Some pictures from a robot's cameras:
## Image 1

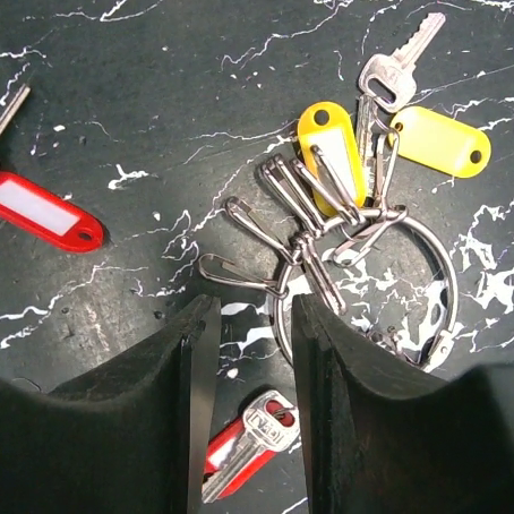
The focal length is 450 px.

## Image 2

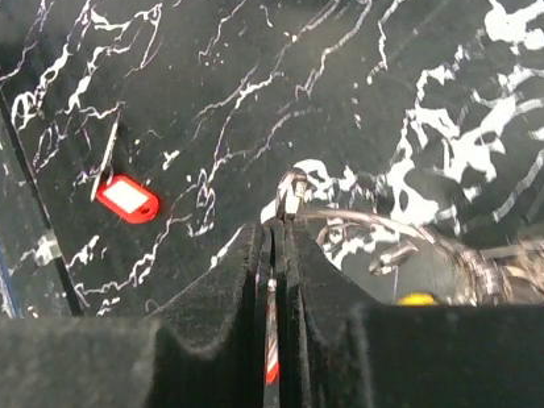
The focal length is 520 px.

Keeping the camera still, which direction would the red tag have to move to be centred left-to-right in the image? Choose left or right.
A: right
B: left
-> A
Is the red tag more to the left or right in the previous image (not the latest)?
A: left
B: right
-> A
